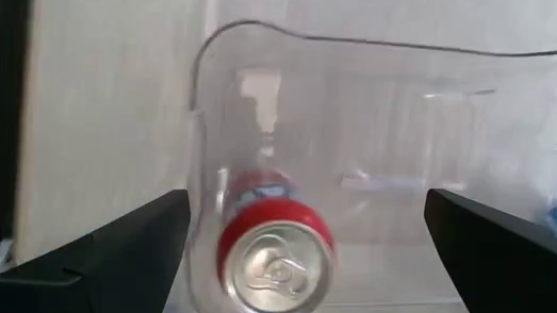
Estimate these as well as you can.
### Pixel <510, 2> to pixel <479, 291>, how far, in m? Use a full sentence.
The segment joining pixel <510, 2> and pixel <479, 291> has a length of 0.320 meters.

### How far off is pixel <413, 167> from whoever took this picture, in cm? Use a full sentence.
Pixel <413, 167> is at a depth of 31.1 centimeters.

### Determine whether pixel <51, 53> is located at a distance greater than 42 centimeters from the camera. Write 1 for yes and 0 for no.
0

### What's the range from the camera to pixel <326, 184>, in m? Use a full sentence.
In camera coordinates, pixel <326, 184> has a depth of 0.304 meters.

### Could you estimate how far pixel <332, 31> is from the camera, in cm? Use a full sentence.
The camera sees pixel <332, 31> at a depth of 28.7 centimeters.

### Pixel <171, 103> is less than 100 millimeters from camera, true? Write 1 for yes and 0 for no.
0

